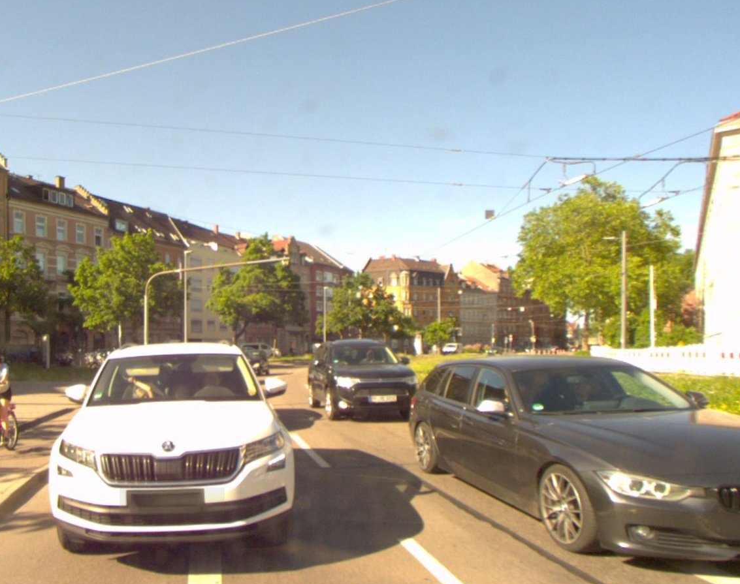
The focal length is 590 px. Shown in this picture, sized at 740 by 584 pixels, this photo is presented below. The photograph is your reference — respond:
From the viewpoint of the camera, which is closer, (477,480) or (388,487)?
(477,480)

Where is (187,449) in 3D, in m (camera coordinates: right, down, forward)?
(-1.27, 1.09, 3.90)

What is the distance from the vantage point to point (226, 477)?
12.4 ft

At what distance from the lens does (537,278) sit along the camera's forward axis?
6185 centimetres

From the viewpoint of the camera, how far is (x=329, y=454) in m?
9.22

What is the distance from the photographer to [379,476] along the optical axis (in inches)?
305

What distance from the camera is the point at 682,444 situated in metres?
5.11

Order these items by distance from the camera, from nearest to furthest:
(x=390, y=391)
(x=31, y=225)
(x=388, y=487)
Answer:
1. (x=388, y=487)
2. (x=390, y=391)
3. (x=31, y=225)

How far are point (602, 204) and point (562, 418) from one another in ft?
198

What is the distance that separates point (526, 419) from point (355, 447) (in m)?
4.07

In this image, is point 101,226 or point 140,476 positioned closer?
point 140,476

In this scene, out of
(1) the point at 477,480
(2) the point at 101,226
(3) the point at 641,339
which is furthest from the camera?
(2) the point at 101,226

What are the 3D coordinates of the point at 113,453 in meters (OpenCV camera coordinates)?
(-1.77, 1.11, 3.76)

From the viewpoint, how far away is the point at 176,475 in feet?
11.9

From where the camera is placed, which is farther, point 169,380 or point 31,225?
point 31,225

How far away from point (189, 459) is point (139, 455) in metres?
0.36

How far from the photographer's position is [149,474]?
140 inches

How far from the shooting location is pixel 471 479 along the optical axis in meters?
6.11

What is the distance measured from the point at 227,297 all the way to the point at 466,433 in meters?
49.8

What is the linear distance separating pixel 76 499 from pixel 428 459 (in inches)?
182

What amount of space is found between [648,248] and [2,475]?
210ft

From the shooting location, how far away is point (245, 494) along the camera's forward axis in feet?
12.4

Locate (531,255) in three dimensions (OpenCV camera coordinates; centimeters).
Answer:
(1432, -322, 6593)
